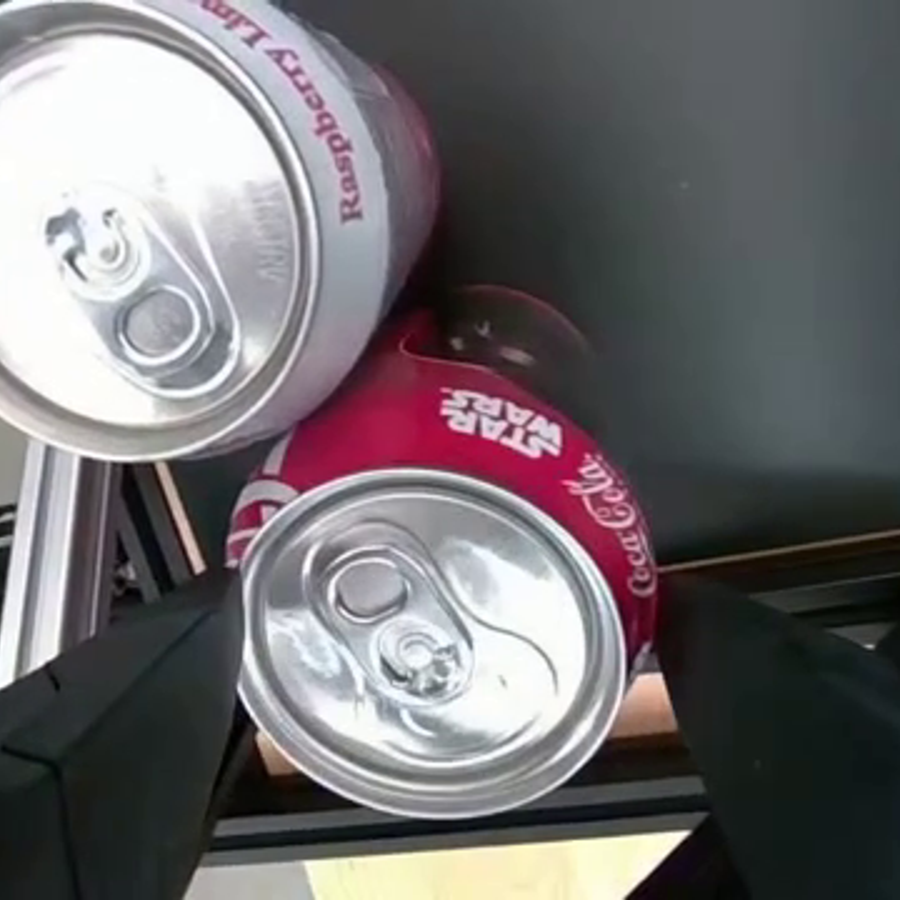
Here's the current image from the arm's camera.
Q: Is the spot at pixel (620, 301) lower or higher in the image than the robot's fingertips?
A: higher
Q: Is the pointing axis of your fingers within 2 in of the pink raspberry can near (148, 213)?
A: no
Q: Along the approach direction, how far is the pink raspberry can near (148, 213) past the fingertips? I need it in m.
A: ~0.009 m
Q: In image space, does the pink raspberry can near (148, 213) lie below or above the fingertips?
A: above
